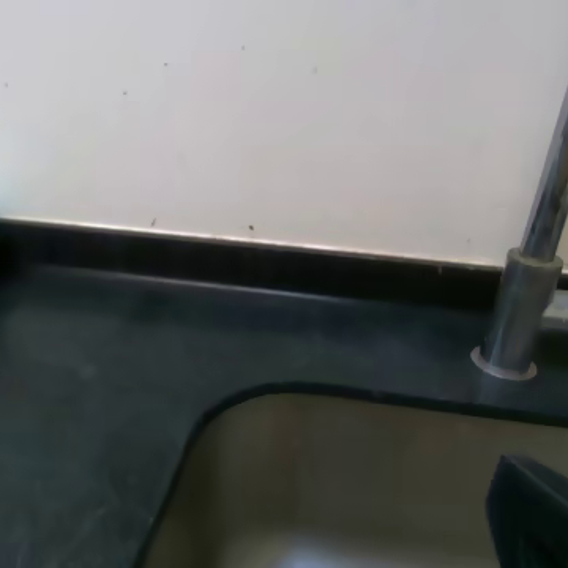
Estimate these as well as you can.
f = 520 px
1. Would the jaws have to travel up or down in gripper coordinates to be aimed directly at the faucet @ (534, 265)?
To aim directly at the faucet @ (534, 265), the end effector must shift, in its own frame, down.
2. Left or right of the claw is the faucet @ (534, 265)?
Relative to the gripper, the faucet @ (534, 265) is on the right.
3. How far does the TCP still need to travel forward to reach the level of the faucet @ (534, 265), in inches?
In the pointing direction, the distance still to close between the jaws and the faucet @ (534, 265) is 10.0 inches.
